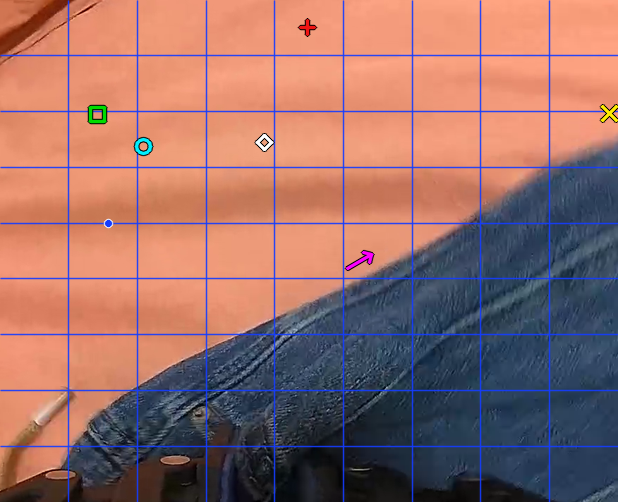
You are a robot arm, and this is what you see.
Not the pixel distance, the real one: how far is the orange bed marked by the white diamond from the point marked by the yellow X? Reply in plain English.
Straight-line distance, the orange bed marked by the white diamond to the point marked by the yellow X: 170 millimetres.
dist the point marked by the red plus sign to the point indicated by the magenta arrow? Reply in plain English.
A straight line from the point marked by the red plus sign to the point indicated by the magenta arrow would be 156 millimetres long.
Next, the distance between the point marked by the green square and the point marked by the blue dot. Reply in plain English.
A string stretched from the point marked by the green square to the point marked by the blue dot would measure 88 millimetres.
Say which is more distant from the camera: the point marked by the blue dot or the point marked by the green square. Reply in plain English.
Between the point marked by the blue dot and the point marked by the green square, the more distant from the lens is the point marked by the green square.
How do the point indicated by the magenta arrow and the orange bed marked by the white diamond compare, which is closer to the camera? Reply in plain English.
Of the point indicated by the magenta arrow and the orange bed marked by the white diamond, the camera is closer to the point indicated by the magenta arrow.
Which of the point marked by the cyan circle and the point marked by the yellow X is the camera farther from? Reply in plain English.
Comparing the point marked by the yellow X and the point marked by the cyan circle, the more distant object is the point marked by the cyan circle.
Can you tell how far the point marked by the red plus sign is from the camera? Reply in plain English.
The distance from the camera to the point marked by the red plus sign comes out to 284 millimetres.
